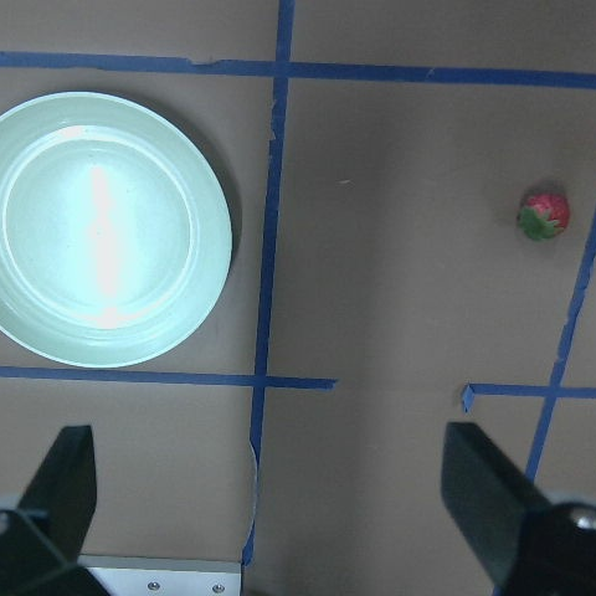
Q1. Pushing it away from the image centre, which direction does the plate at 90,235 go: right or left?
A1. Left

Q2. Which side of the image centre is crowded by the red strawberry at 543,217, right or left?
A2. Right

